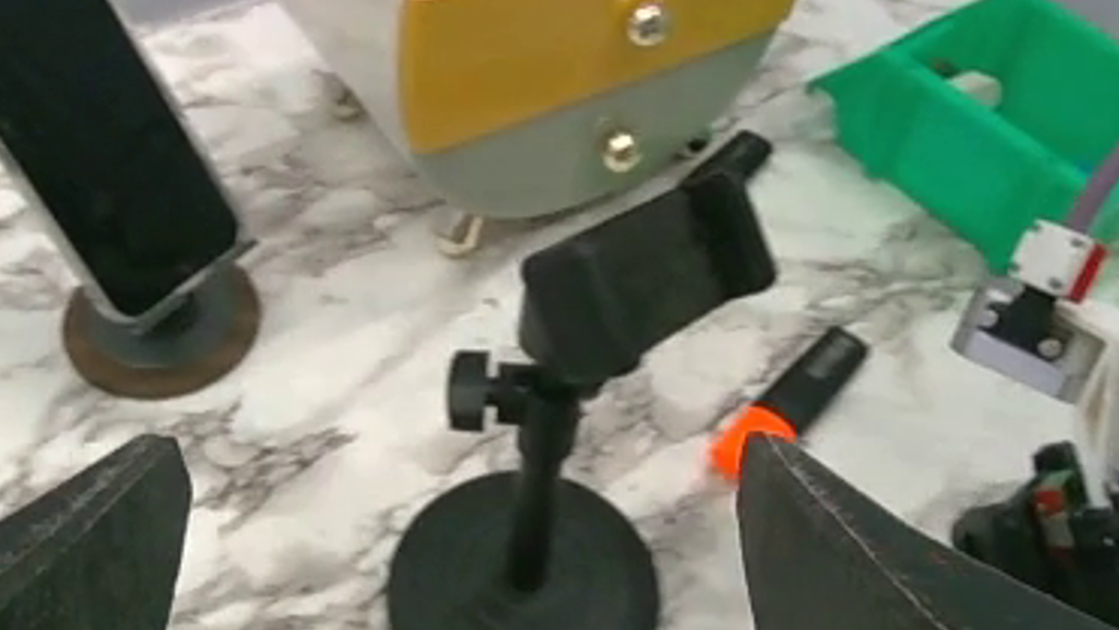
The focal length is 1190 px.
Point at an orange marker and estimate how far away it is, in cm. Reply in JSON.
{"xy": [818, 375], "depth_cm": 55.9}
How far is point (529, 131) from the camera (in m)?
0.551
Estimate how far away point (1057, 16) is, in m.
0.654
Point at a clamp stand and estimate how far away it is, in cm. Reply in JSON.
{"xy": [194, 345], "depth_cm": 55.7}
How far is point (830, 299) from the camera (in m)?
0.610
